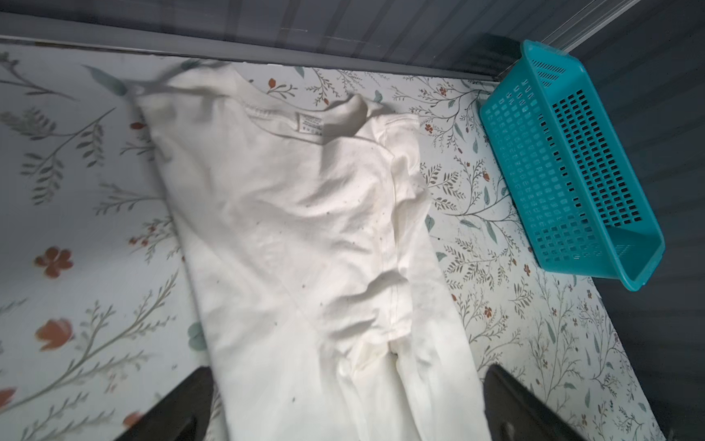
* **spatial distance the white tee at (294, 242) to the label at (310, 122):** 4.9 in.
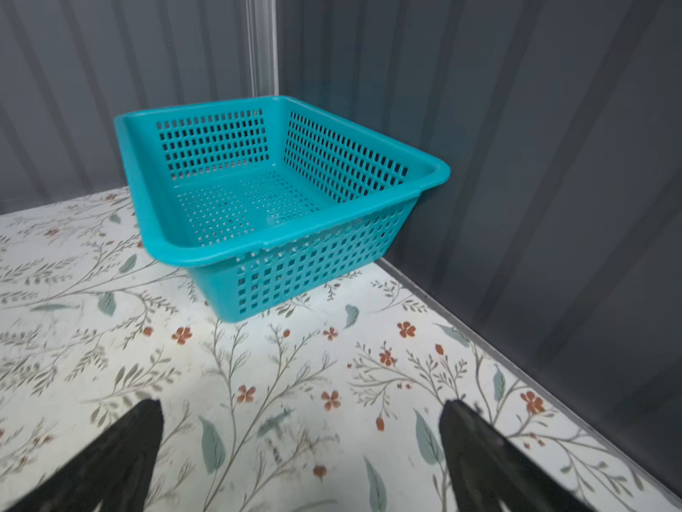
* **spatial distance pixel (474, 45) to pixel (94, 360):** 15.2 in.
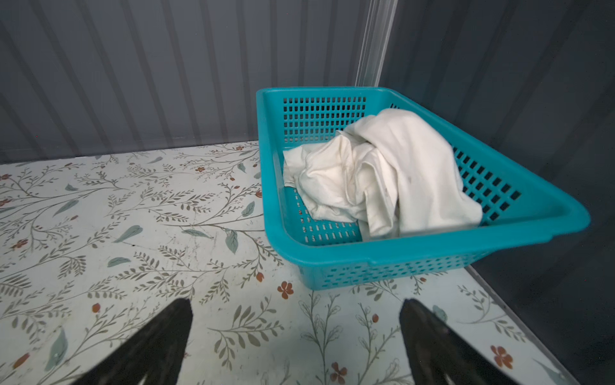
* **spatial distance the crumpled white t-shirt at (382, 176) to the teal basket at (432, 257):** 4.2 in.
